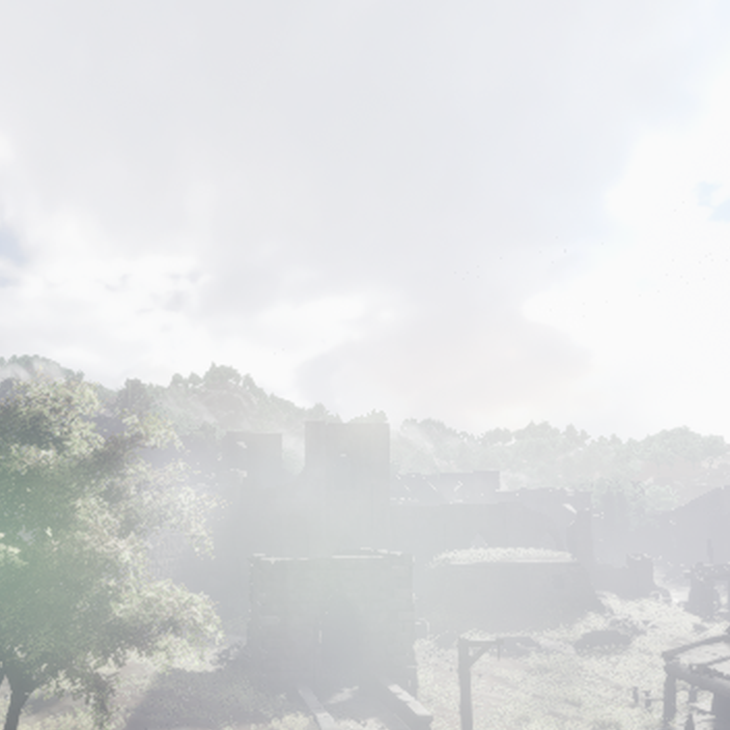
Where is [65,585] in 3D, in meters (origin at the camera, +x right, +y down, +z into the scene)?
(-5.88, 4.38, 11.93)

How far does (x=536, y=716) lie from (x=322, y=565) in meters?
9.67

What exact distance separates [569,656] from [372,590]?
1324 centimetres

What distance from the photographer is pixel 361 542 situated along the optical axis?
45890 mm

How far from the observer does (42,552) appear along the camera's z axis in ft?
38.9

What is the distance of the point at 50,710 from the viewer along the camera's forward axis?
18886 millimetres

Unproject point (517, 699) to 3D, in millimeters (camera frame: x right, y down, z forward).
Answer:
(6208, 14032, 26732)

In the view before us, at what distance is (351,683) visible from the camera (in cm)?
2655

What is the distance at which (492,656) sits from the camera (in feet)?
105

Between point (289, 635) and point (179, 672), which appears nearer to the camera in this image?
point (179, 672)

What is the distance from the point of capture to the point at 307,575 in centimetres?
2447

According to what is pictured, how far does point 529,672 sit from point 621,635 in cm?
691

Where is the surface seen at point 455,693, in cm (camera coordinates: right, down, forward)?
(364, 1371, 2637)

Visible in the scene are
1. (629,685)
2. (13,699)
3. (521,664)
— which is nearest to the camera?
(13,699)

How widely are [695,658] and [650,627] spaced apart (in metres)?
12.6

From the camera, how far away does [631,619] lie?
37.0m

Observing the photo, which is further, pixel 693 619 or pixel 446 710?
pixel 693 619

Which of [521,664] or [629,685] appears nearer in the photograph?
[629,685]

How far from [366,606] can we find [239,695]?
631cm

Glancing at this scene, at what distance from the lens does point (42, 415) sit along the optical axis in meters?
13.4

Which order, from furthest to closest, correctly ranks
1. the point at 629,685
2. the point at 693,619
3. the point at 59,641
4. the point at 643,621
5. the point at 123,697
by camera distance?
the point at 693,619 > the point at 643,621 > the point at 629,685 > the point at 123,697 > the point at 59,641

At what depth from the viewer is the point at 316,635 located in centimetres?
2396

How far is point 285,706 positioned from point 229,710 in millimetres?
2005
